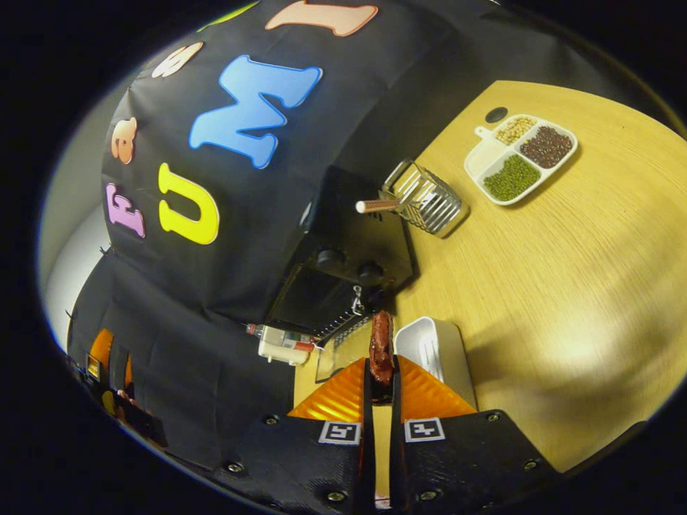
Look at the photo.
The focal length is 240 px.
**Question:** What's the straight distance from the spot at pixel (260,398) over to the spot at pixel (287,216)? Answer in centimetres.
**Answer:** around 124.8cm

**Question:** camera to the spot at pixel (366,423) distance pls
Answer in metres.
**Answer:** around 0.065m

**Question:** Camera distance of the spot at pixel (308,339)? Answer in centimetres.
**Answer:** around 57.7cm

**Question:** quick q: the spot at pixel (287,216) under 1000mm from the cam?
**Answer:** yes

